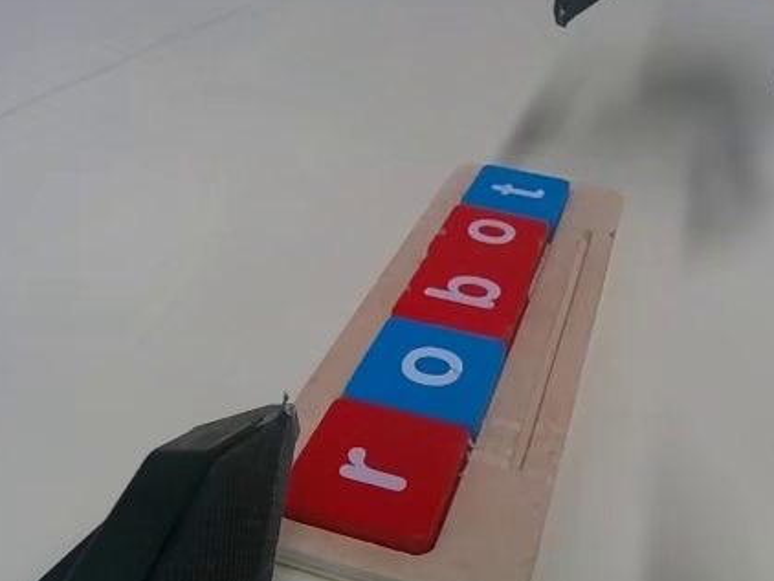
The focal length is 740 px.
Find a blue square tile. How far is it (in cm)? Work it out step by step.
Location: (439, 372)
Endpoints: (369, 352), (493, 390)
Span in the image = √((493 − 369)² + (390 − 352)²) = 130 px
Actual span ≈ 3.1 cm
Distance = focal length × actual span / span in the image = 740 × 3.1 / 130 = 17.6 cm
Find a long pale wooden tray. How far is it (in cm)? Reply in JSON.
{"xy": [475, 574], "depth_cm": 13.4}
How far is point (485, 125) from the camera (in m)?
0.31
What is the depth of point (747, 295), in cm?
22.3
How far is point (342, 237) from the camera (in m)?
0.23
